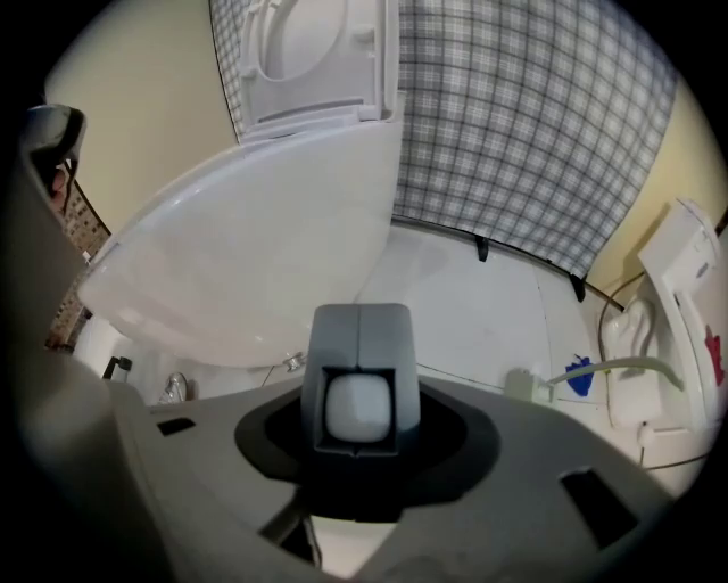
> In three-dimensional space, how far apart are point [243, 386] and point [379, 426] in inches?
Approx. 17.9 inches.
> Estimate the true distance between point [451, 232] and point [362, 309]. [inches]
Approx. 29.2 inches.
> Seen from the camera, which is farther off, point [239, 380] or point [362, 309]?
Point [239, 380].
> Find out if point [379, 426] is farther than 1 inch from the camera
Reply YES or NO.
YES.
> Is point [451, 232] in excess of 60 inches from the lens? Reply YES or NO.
NO.
